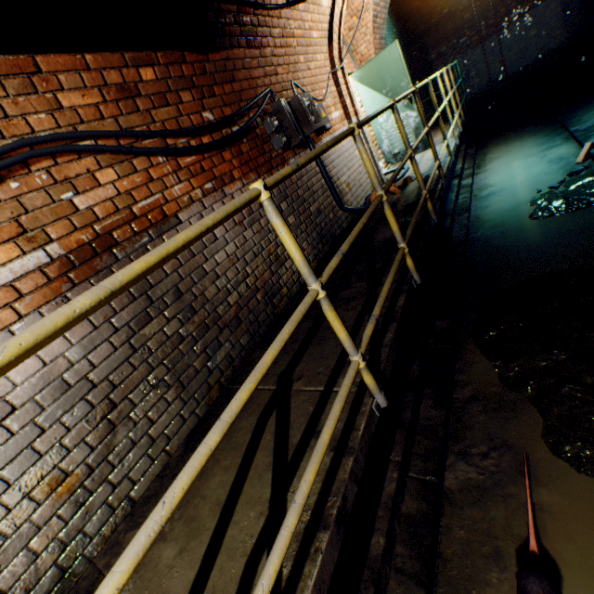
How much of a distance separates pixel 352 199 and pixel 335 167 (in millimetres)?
599

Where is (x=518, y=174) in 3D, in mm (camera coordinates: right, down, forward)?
(4128, -2294, 5539)

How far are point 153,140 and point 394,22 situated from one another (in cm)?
1180

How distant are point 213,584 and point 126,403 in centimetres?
116

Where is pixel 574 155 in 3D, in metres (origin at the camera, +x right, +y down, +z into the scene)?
(4.68, -2.39, 5.02)

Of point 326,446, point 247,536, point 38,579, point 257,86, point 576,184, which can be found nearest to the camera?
point 326,446

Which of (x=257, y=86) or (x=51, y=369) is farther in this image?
(x=257, y=86)

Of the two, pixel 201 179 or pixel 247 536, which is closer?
pixel 247 536

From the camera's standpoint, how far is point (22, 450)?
1.55 metres

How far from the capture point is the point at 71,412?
173 cm

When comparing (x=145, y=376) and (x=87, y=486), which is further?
(x=145, y=376)

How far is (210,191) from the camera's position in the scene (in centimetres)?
276

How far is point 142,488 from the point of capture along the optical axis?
195cm

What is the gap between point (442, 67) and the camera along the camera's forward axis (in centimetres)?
1079

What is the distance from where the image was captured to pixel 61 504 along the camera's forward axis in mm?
1634

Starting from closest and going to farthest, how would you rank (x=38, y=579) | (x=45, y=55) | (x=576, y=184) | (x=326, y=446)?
(x=326, y=446), (x=38, y=579), (x=45, y=55), (x=576, y=184)

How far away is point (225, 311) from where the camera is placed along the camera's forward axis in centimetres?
268

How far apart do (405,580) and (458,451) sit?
2.91 ft

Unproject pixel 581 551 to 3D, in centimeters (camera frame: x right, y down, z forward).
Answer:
(142, 127, 148)

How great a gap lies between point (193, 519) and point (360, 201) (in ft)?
16.5

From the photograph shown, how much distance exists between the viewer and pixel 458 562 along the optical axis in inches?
65.7

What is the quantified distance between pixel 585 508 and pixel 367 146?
227 inches

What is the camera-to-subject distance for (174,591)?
1.31 m
